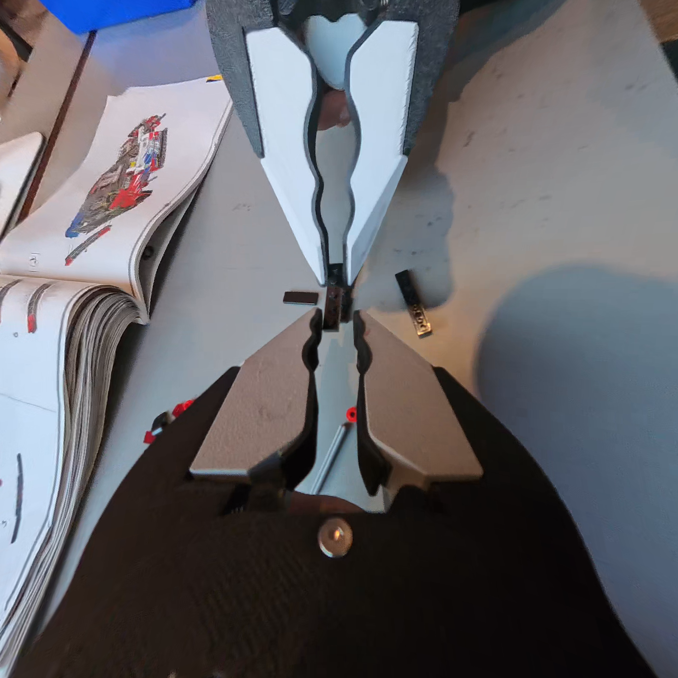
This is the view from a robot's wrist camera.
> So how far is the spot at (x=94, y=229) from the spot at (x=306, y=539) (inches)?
~12 in.
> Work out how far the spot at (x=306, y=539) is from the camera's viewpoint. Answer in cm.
~5 cm.
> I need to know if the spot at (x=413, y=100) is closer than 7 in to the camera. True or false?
True.
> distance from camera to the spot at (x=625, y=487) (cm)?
~12 cm.
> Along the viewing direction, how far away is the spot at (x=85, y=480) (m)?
~0.20 m.
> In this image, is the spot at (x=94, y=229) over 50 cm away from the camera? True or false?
False.
